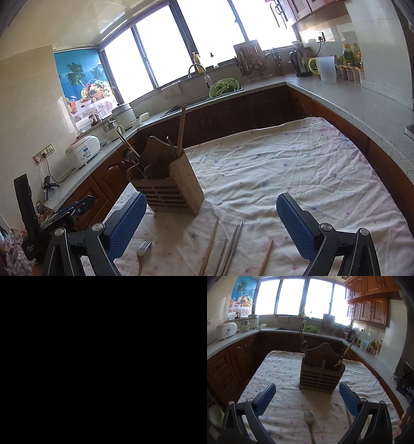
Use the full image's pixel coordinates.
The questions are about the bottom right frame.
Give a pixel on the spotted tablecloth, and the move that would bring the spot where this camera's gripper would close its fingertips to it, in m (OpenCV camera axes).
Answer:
(279,369), offset (-0.141, 0.010, 0.273)

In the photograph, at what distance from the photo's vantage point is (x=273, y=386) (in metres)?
0.103

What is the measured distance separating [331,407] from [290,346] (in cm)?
116.9

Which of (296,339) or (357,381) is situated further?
(296,339)

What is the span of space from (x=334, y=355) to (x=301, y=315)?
5.088 ft

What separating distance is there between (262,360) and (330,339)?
1327mm

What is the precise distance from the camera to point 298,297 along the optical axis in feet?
4.801

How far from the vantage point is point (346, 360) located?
1.901 ft

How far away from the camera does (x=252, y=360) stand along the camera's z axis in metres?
1.074

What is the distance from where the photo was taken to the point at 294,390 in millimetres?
296

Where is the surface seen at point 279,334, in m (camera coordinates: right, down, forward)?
(-0.435, -0.426, 1.173)

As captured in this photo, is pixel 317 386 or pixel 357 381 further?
pixel 357 381

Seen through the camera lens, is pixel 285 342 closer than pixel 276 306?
Yes

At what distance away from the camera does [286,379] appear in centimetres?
34.7

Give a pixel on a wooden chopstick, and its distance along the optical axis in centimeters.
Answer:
(349,346), 27.4 centimeters

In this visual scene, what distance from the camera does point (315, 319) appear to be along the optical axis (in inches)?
62.49

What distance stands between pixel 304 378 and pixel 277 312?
6.511 feet

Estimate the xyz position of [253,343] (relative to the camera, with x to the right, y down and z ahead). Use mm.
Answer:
(-834, -269, 1030)

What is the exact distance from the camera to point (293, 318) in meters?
1.535
